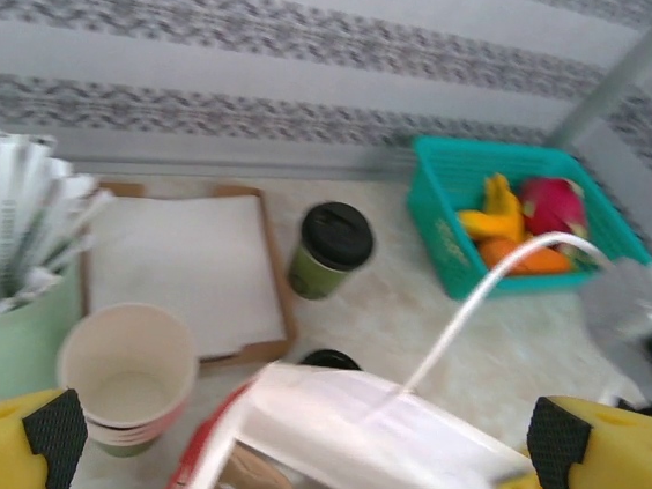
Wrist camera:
> What's the distance from my viewpoint to the coffee at (331, 250)?
a: 18.7 inches
b: 9.6 inches
c: 36.4 inches
d: 5.0 inches
a
> How much is the distance from the coffee at (331, 250) to the spot at pixel (530, 153)?
a: 19.3 inches
b: 6.3 inches
c: 33.9 inches
d: 11.1 inches
a
> Does the spot at pixel (427, 354) fall at a range of less than 10 inches from the camera?
a: No
b: Yes
a
> Estimate the distance between the camera and the spot at pixel (230, 214).
a: 22.1 inches
b: 13.3 inches
a
> From the camera, how far is the spot at pixel (377, 45)?
a: 43.4 inches
b: 23.6 inches
b
